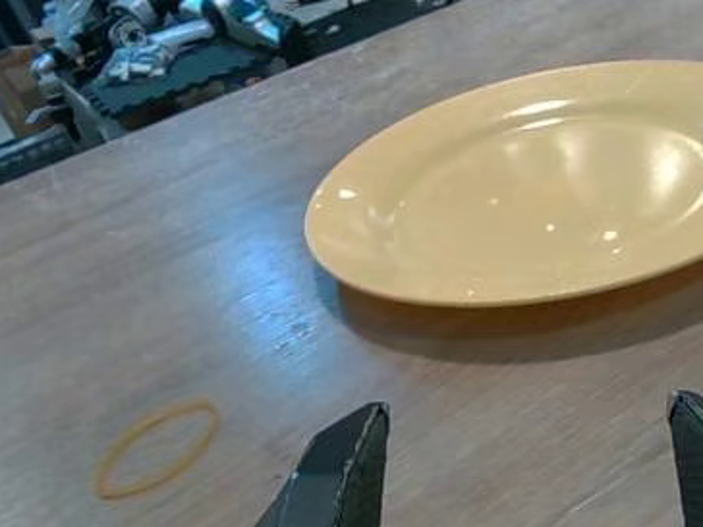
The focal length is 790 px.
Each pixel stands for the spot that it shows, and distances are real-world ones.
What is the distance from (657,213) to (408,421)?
5.05 inches

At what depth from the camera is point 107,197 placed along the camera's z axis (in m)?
0.492

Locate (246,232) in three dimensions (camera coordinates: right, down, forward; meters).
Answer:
(-0.050, -0.014, 0.392)

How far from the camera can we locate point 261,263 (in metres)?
0.358

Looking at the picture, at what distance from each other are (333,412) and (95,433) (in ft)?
0.297

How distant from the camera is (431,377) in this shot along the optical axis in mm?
253

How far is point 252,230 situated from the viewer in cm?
39.2

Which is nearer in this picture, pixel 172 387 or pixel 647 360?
pixel 647 360

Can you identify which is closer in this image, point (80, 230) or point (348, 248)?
point (348, 248)

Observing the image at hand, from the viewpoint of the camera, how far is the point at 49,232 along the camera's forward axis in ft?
1.538

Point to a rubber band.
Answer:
[157,444]

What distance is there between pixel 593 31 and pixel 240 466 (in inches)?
15.23

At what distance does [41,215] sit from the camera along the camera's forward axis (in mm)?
498

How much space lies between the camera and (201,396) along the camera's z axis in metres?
0.285

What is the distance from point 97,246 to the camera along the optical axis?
43.1cm

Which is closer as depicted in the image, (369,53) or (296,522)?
(296,522)

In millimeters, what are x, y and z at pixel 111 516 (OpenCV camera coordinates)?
(-73, 77, 246)

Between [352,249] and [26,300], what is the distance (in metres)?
0.180
